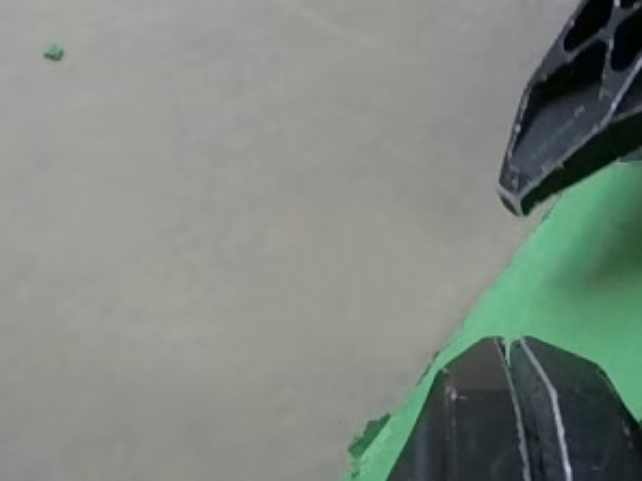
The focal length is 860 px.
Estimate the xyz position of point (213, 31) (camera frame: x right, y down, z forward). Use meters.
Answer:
(-0.019, -0.038, 0.164)

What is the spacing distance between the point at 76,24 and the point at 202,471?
8.6 centimetres

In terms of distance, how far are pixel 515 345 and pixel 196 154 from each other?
7.6cm

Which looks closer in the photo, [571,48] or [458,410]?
[458,410]

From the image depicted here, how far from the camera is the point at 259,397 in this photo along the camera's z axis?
126mm

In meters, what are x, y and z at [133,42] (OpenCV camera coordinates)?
(-0.033, -0.035, 0.161)

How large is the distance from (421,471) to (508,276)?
7.6cm

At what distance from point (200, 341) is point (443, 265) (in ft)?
0.135

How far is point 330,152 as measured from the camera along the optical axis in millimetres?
151

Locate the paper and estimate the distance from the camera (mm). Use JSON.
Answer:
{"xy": [617, 263], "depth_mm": 124}

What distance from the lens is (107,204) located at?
0.464 feet

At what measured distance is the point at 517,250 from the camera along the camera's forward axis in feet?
0.473

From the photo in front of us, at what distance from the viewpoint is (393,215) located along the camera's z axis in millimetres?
145

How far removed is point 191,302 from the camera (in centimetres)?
13.3

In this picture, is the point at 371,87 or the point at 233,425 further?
the point at 371,87

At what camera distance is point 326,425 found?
12.5 cm

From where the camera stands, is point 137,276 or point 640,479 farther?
point 137,276

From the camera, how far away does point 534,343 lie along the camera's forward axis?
8.9 cm
